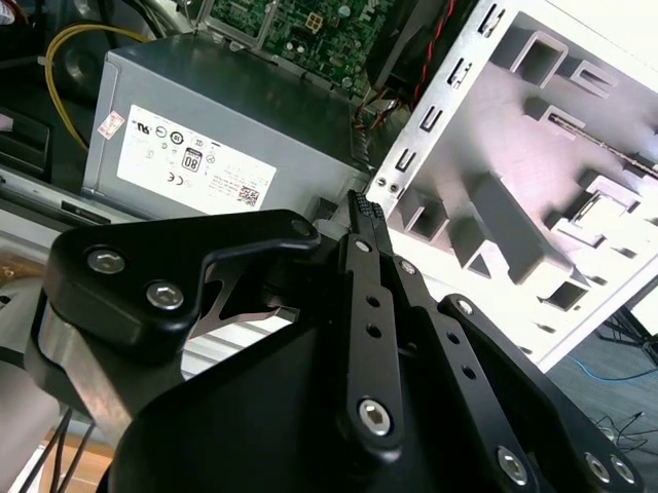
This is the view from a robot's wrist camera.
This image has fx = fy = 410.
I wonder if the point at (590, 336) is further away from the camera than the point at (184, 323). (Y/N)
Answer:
Y
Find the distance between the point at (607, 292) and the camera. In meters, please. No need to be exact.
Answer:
0.44
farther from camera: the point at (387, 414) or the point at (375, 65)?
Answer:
point at (375, 65)
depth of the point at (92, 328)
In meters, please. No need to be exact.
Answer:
0.07
